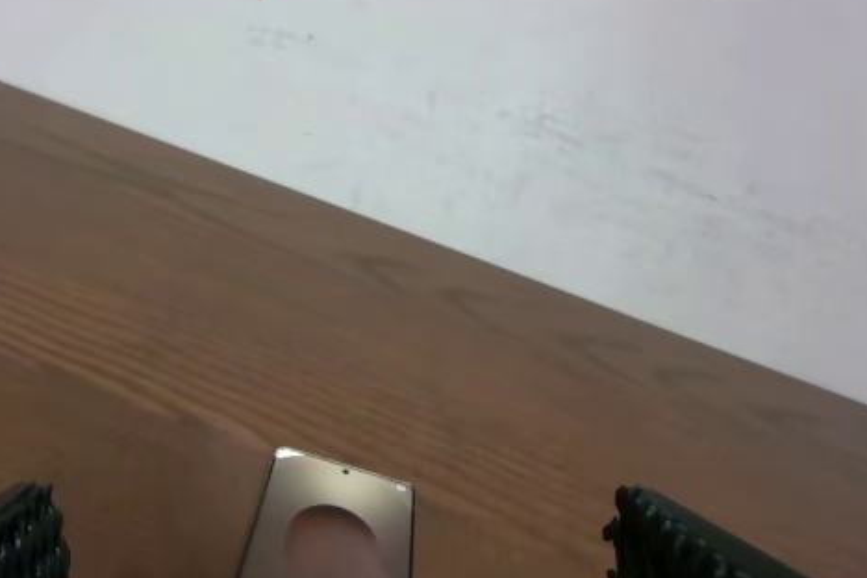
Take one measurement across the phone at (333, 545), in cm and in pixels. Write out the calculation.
Physical size ≈ 7.9 cm
Edge pixels: (249, 542), (412, 549)
Size in pixels = √((412 − 249)² + (549 − 542)²) = 163 px
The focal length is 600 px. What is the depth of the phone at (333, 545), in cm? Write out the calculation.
Depth = focal length × physical size ÷ size in pixels = 600 × 7.9 ÷ 163 = 29.1 cm
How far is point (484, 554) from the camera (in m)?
0.308
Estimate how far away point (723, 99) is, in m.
0.526
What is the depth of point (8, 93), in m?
0.579
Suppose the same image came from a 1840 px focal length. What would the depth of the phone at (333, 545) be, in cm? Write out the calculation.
Depth = focal length × physical size ÷ size in pixels = 1840 × 7.9 ÷ 163 = 89.2 cm
